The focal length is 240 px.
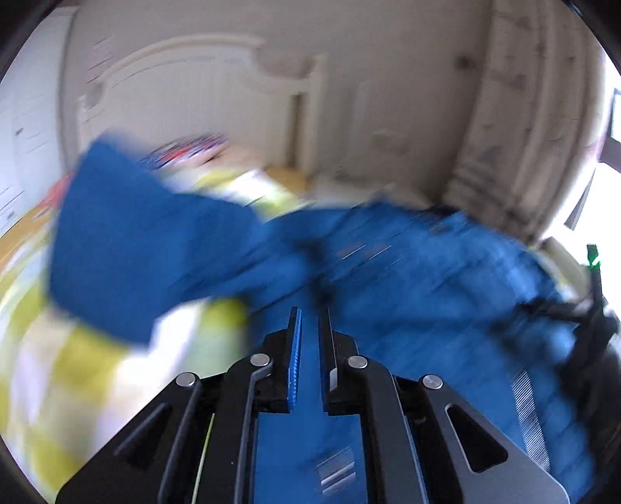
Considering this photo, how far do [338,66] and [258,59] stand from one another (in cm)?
34.6

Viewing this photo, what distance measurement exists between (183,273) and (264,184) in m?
0.272

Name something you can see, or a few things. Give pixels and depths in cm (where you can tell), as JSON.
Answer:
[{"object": "jacket", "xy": [427, 279], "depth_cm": 24.3}, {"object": "sleeve", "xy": [128, 248]}]

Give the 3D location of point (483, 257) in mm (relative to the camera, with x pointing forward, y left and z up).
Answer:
(299, -263, -1)

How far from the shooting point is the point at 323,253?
0.915 feet

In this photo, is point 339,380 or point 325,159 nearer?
point 339,380

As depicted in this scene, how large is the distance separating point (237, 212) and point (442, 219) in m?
0.344

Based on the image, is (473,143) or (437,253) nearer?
(437,253)

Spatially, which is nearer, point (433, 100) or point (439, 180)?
point (433, 100)

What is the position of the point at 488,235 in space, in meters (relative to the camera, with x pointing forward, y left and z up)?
(0.380, -0.350, 0.041)

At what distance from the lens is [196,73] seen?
0.744 meters

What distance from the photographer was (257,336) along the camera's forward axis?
182 mm

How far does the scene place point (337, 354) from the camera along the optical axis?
8.4 cm

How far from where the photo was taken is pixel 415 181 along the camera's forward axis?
3.515ft

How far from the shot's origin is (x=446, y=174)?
102.9 centimetres

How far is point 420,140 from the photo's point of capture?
948mm

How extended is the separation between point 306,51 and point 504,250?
3.332 ft

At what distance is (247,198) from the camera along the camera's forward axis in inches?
14.86
